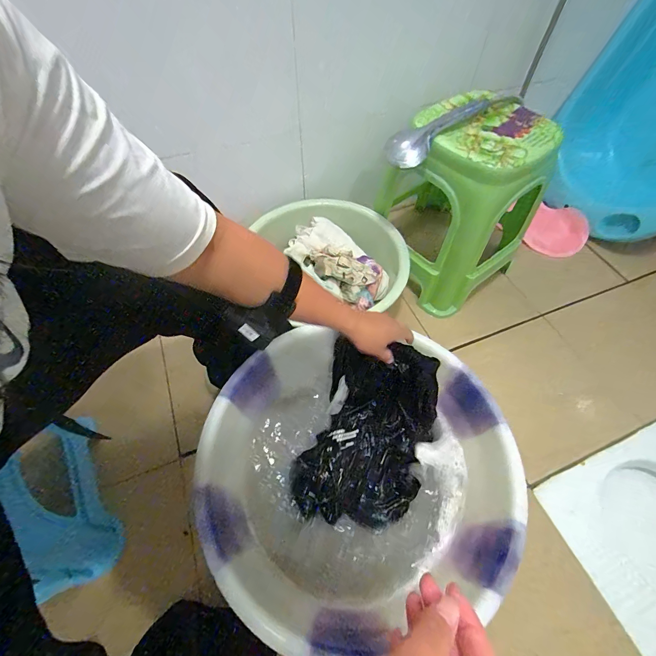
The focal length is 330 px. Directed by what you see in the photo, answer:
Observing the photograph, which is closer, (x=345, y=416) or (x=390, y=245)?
(x=345, y=416)

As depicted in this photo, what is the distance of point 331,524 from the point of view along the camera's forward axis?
0.540 m

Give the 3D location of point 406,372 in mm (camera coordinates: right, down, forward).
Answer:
(134, 76, 559)

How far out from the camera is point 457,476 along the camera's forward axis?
55.9 centimetres

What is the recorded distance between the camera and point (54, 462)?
524 mm

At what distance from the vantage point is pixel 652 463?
0.643 meters

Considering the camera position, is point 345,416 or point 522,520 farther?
point 345,416

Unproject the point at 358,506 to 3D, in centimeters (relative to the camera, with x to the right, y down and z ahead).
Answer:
(5.2, 30.2, 55.2)

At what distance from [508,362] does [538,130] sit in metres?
0.489

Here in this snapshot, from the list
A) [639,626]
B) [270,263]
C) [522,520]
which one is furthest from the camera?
[639,626]

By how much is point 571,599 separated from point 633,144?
99.9cm

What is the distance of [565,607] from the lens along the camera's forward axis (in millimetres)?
523

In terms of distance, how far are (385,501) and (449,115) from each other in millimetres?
702

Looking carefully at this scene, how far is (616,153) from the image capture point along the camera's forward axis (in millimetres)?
858

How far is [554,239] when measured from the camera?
0.999 m

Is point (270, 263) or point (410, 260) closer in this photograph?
point (270, 263)

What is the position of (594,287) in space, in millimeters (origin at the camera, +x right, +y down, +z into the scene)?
(681, -104, 834)

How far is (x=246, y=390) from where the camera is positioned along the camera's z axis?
567 millimetres

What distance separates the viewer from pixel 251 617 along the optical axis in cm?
38.2

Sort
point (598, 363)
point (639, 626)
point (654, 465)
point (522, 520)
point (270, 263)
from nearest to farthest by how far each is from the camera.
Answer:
point (270, 263) < point (522, 520) < point (639, 626) < point (654, 465) < point (598, 363)

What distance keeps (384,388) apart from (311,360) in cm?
15.0

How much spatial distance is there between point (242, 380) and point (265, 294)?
0.784 feet

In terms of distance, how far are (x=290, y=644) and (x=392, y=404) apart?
349 millimetres
